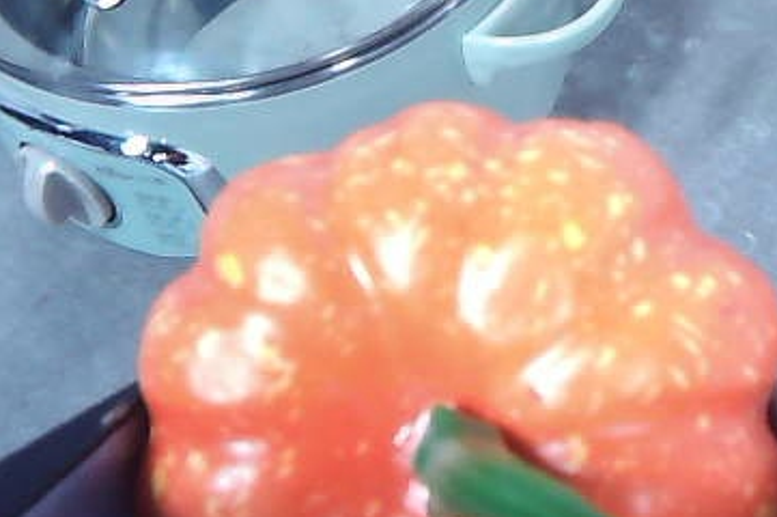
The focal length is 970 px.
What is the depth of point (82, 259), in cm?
43.7
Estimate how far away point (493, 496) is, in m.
0.088
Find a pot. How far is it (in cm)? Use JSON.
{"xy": [295, 70], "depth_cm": 30.1}
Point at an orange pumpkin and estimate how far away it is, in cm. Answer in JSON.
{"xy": [465, 416], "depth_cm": 9.8}
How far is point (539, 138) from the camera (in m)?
0.112
